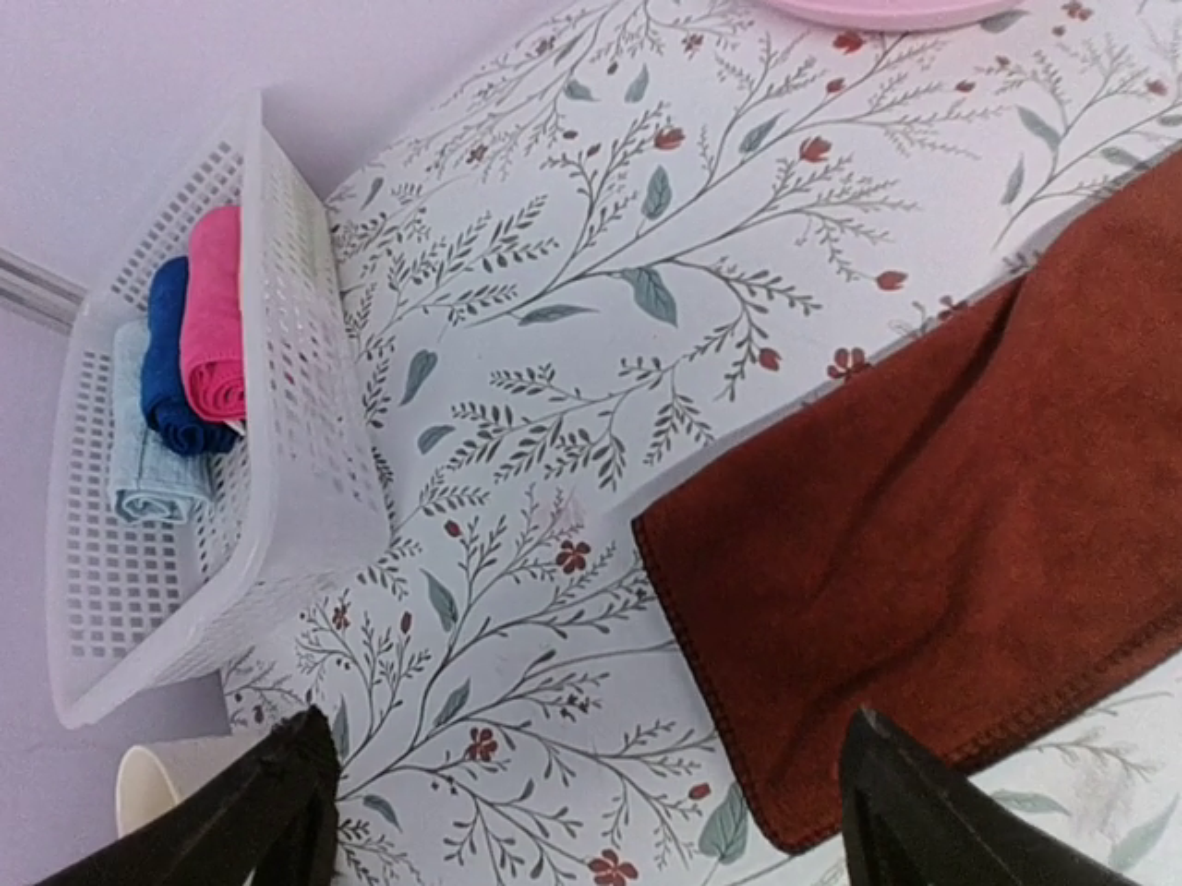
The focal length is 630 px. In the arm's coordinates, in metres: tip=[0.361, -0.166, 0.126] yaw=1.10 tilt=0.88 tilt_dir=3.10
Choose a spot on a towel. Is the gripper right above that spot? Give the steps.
Towel: at (942, 549)
Spot straight below the gripper: (744, 694)
Gap right in the picture ≈ 0.067 m
Gap up in the picture ≈ 0.041 m
Picture right, in the arm's axes = (cos(yaw), sin(yaw)) = (cos(1.10), sin(1.10)) = (0.454, 0.891)
Picture up, in the arm's axes = (-sin(yaw), cos(yaw)) = (-0.891, 0.454)
Move = gap right × picture right + gap up × picture up = 0.067 × (0.454, 0.891) + 0.041 × (-0.891, 0.454) = (-0.006, 0.078) m
Target = tip + move = (0.361, -0.166) + (-0.006, 0.078) = (0.355, -0.088) m
Length of the move = √((-0.006)² + 0.078²) = 0.078 m
Lined up (within 0.02 m)? 0.078 ≥ 0.02, so no
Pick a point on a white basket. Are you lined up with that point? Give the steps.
White basket: at (154, 604)
Spot straight below the gripper: (744, 694)
Gap right in the picture ≈ -0.362 m
Gap up in the picture ≈ 0.023 m
Picture right, in the arm's axes = (cos(yaw), sin(yaw)) = (cos(1.10), sin(1.10)) = (0.454, 0.891)
Picture up, in the arm's axes = (-sin(yaw), cos(yaw)) = (-0.891, 0.454)
Move = gap right × picture right + gap up × picture up = -0.362 × (0.454, 0.891) + 0.023 × (-0.891, 0.454) = (-0.185, -0.312) m
Target = tip + move = (0.361, -0.166) + (-0.185, -0.312) = (0.176, -0.478) m
Length of the move = √((-0.185)² + (-0.312)²) = 0.363 m
Lined up (within 0.02 m)? 0.363 ≥ 0.02, so no
